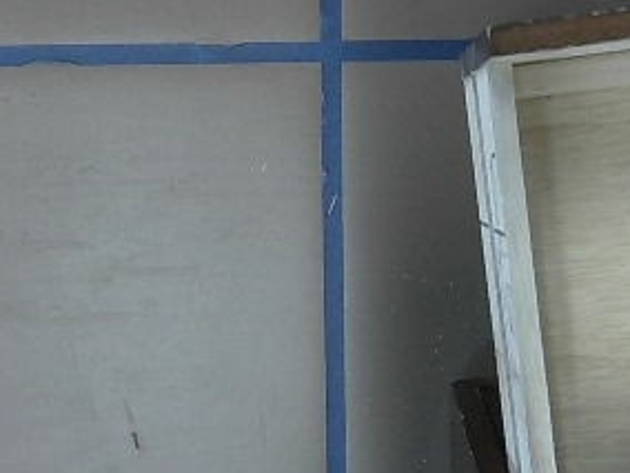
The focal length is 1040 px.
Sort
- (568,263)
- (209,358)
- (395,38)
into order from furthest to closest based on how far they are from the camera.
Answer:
(209,358) > (395,38) > (568,263)

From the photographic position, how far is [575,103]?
38.3 centimetres

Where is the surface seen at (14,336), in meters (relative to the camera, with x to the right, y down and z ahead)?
(-0.150, 0.050, 0.525)

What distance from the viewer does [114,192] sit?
51.1 centimetres

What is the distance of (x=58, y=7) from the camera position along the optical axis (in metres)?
0.495

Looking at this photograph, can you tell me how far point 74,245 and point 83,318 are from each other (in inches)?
1.47

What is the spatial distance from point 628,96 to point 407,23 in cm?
14.0

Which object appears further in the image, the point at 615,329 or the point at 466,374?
the point at 466,374

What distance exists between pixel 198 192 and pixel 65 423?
0.453 ft

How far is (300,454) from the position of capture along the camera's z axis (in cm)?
53.2

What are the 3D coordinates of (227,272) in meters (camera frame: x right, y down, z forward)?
(-0.043, 0.018, 0.516)

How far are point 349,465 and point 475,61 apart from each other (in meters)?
0.260

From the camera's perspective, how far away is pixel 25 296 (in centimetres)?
52.2

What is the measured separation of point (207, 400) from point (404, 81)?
18.8 centimetres

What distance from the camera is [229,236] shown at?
51.3 cm

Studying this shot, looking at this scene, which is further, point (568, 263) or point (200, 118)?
point (200, 118)

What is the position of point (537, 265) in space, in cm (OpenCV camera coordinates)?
(8.4, 1.1, 38.8)

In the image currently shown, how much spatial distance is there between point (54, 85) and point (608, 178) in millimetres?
267

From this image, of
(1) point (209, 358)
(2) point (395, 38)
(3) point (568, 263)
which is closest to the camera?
(3) point (568, 263)

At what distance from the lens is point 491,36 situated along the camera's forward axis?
1.038ft

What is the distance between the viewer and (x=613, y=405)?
15.33 inches

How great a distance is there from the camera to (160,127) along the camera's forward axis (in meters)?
0.504
